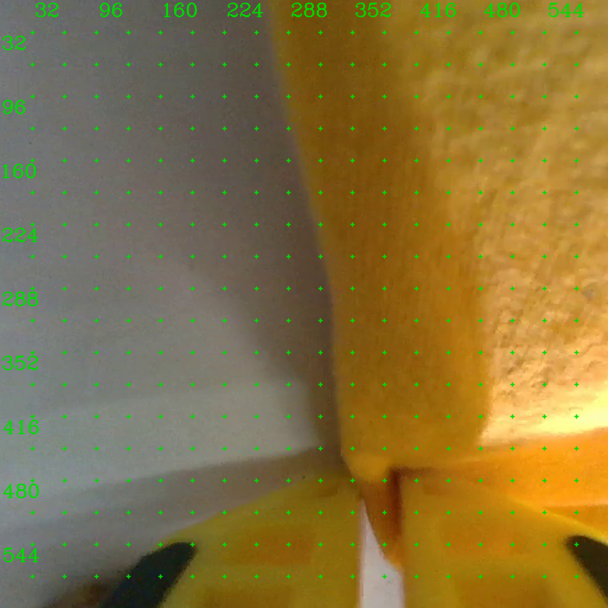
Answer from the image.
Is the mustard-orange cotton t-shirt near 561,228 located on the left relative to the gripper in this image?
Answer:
no
